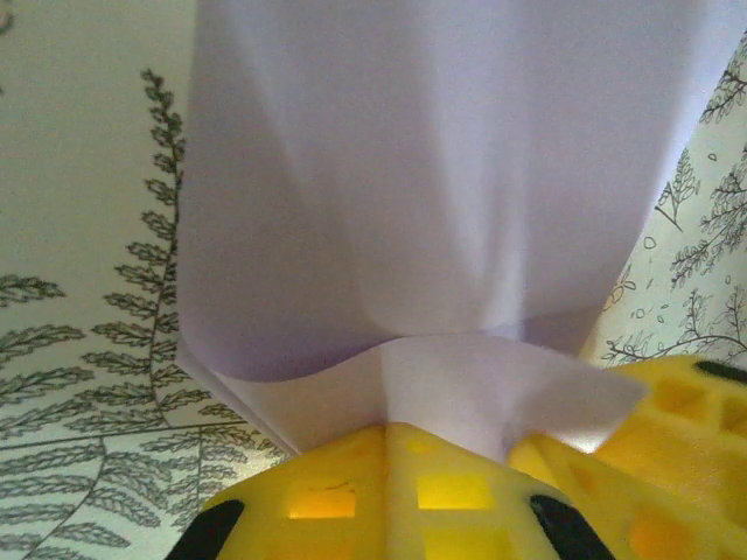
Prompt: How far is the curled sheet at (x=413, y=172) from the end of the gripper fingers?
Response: roughly 56 mm

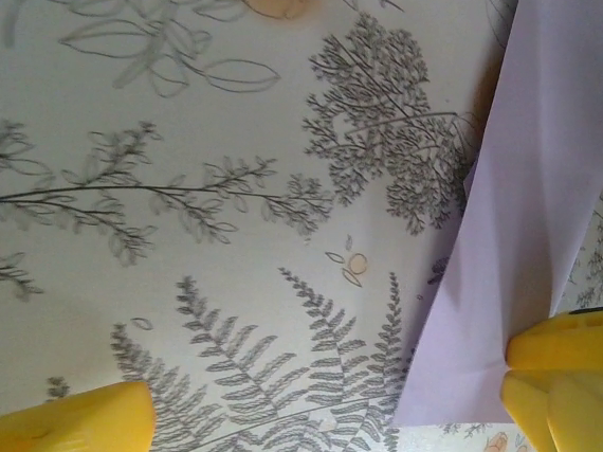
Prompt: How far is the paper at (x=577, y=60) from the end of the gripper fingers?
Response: roughly 183 mm

